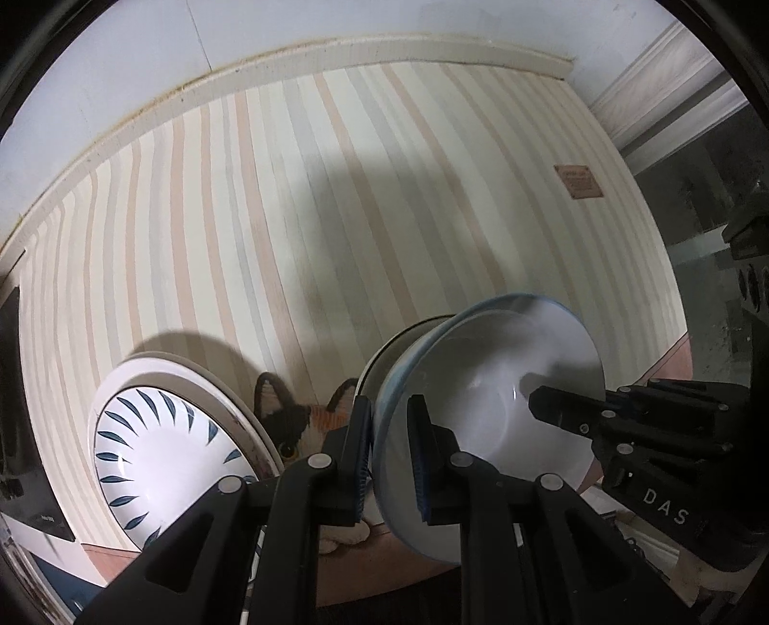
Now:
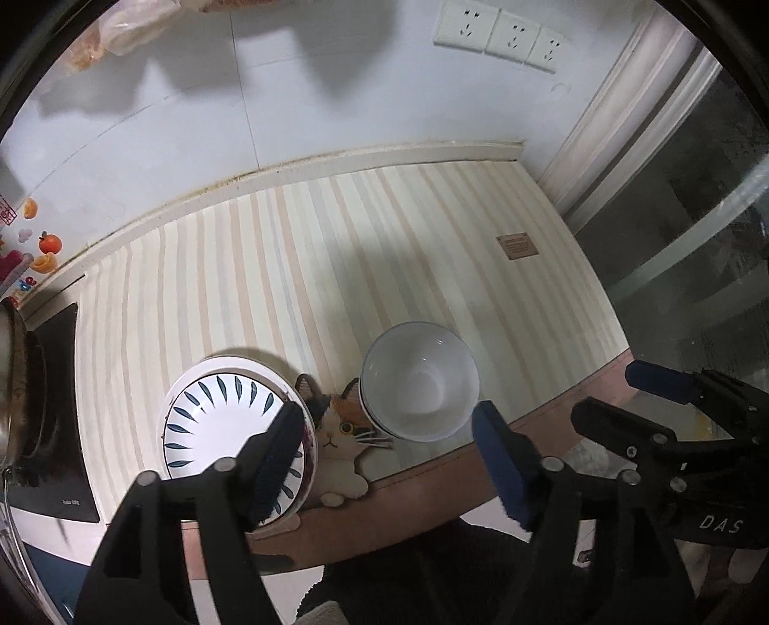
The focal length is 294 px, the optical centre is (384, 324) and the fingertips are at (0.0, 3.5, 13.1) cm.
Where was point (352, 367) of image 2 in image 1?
[341, 359]
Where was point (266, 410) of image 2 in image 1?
[212, 438]
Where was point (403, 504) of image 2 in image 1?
[410, 549]
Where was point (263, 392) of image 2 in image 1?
[201, 415]
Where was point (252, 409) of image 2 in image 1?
[192, 436]
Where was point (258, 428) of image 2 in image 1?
[206, 460]
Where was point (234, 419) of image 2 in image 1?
[174, 446]
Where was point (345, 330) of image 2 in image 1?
[330, 296]
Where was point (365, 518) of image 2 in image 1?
[365, 564]
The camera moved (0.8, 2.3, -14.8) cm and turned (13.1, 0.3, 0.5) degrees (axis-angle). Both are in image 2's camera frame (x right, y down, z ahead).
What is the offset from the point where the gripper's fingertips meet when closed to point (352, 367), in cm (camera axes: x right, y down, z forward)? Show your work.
In image 1: (341, 359)
Lens distortion: small
Without the rotation = (341, 359) rotated by (-13.1, -0.3, -0.5) degrees = (338, 431)
Shift in y = 431 - 367 = 64 px
Pixels from centre = 431 - 324 = 107 px
Depth = (focal length * move down - pixels from centre * move ahead) / shift = (294 * 2.3 - 107 * (-14.8)) / 64 = (676.2 - (-1583.6)) / 64 = 2259.8 / 64 = 35.3 cm
Right of the camera ≈ -4.0 cm
Down from the camera ≈ 5.2 cm
From the fingertips = (right, down, depth) - fingertips = (-4.0, 5.2, 35.3) - (0.0, 3.5, 13.1) = (-4.0, 1.7, 22.2) cm
Between the fingers? no
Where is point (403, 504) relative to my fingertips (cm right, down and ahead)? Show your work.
In image 1: (410, 549)
Lens distortion: too large to triangulate
Depth by eye ≈ 30.0 cm
Right of the camera ≈ 2.3 cm
Down from the camera ≈ 21.2 cm
From the fingertips = (right, down, depth) - fingertips = (2.3, 21.2, 30.0) - (0.0, 3.5, 13.1) = (2.3, 17.7, 16.9) cm
Between the fingers? no
